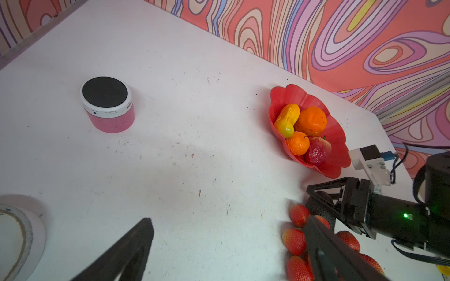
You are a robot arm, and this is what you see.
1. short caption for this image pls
Robot gripper over a white table with fruit
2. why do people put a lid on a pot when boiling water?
The lid traps heat, so the water boils faster.
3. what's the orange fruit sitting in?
The orange fruit is in a red bowl.
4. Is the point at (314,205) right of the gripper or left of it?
right
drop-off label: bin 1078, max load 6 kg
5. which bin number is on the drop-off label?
Bin 1078
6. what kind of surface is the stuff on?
Everything is on a plain white tabletop with small dark specks.
